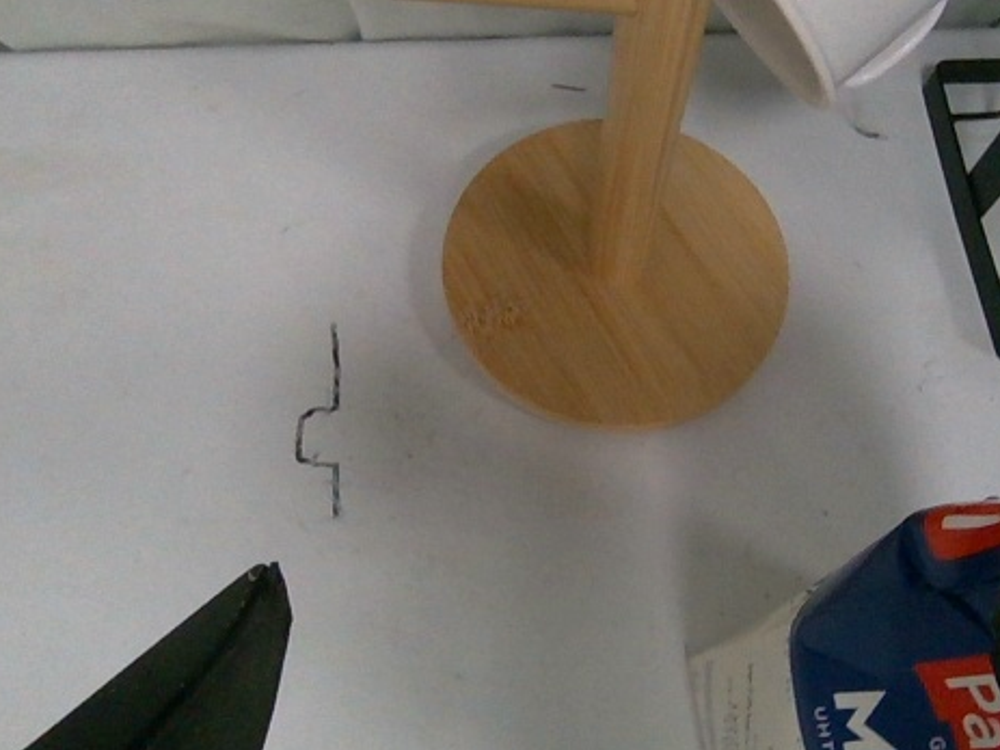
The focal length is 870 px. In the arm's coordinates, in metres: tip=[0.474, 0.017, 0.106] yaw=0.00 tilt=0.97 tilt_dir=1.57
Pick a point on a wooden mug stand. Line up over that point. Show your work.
Wooden mug stand: pixel (616, 260)
Spot straight below the gripper: (555, 714)
Offset right in the image ≈ 0.016 m
Offset up in the image ≈ 0.141 m
Image right, in the arm's axes = (cos(yaw), sin(yaw)) = (cos(0.00), sin(0.00)) = (1.000, 0.000)
Image up, in the arm's axes = (-sin(yaw), cos(yaw)) = (0.000, 1.000)
Move = offset right × image right + offset up × image up = 0.016 × (1.000, 0.000) + 0.141 × (0.000, 1.000) = (0.016, 0.141) m
Target = tip + move = (0.474, 0.017) + (0.016, 0.141) = (0.490, 0.158) m
Length of the move = √(0.016² + 0.141²) = 0.142 m
Lined up to begin with (within 0.02 m)? 0.142 ≥ 0.02, so no
